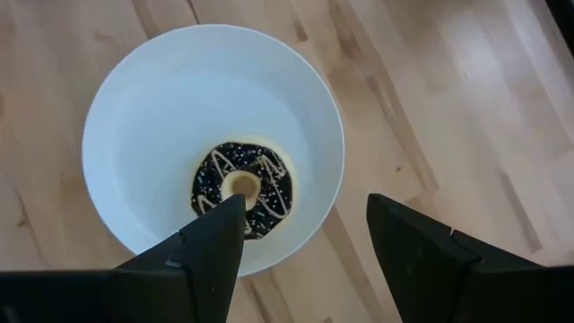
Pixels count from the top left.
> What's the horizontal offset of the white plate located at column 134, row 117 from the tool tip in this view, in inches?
5.0 to the left
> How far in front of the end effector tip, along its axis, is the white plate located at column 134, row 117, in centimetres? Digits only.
12.7
